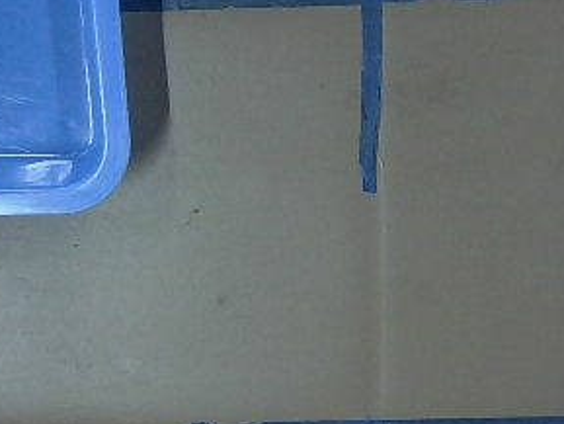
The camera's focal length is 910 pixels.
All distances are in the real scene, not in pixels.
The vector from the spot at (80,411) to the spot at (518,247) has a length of 0.260 metres.
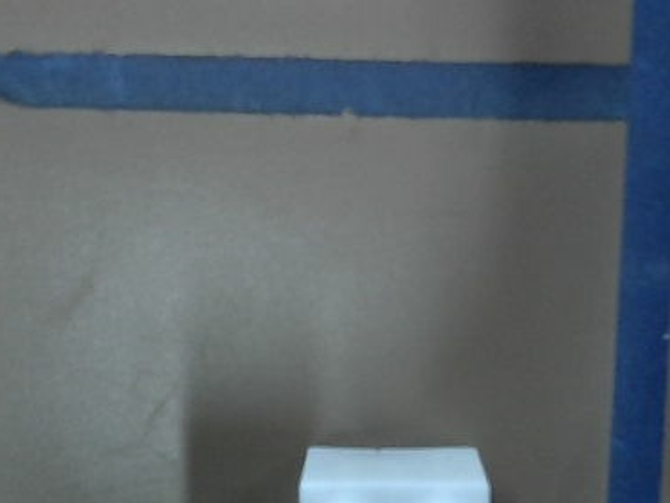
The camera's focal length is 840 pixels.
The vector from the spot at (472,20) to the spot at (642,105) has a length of 0.035 metres.
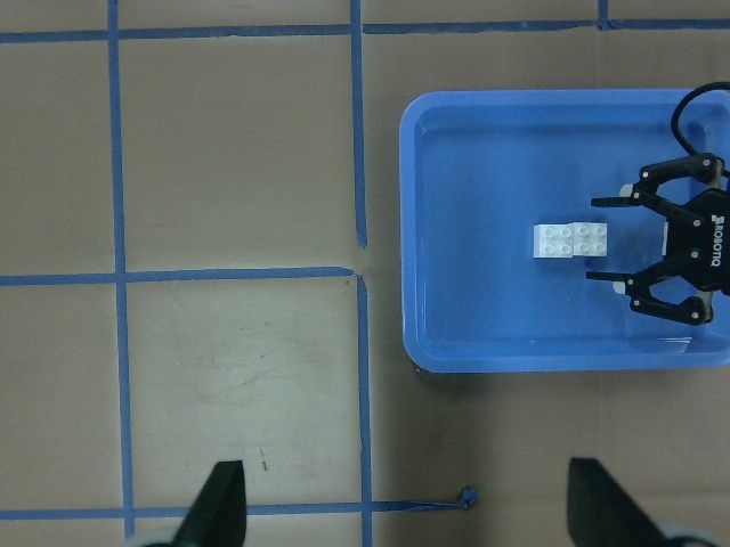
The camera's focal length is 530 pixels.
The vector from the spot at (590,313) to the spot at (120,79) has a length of 0.525 metres.
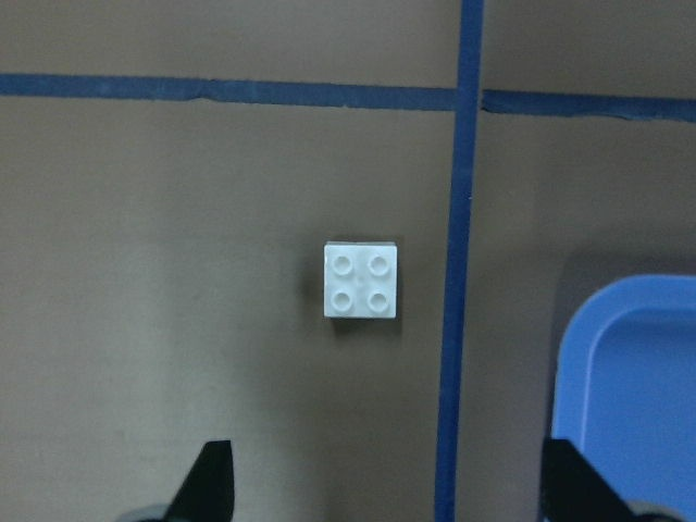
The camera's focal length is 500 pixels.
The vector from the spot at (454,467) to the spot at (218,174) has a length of 0.185 metres.
